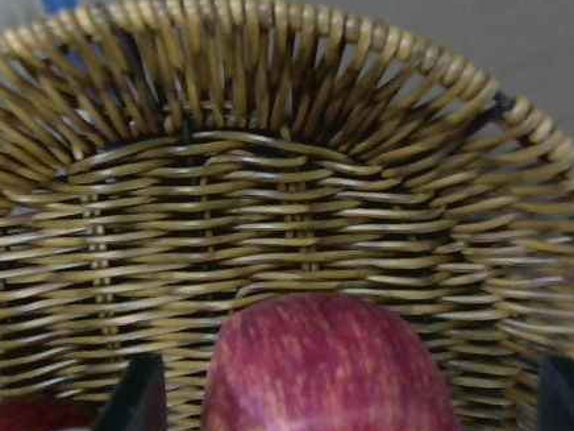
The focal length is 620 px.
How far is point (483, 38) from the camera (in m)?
0.18
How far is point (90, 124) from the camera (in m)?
0.18
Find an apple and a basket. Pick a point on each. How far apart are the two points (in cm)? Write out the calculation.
Apple: pixel (327, 390), depth ≈ 13.6 cm
Basket: pixel (124, 172), depth ≈ 18.4 cm
Gap across the image ≈ 7.6 cm
Depth gap = 18.4 - 13.6 = 4.8 cm
Distance = sqrt(gap across the image^2 + depth gap^2) = sqrt(7.6^2 + 4.8^2) = 9.0 cm
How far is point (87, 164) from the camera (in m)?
0.18
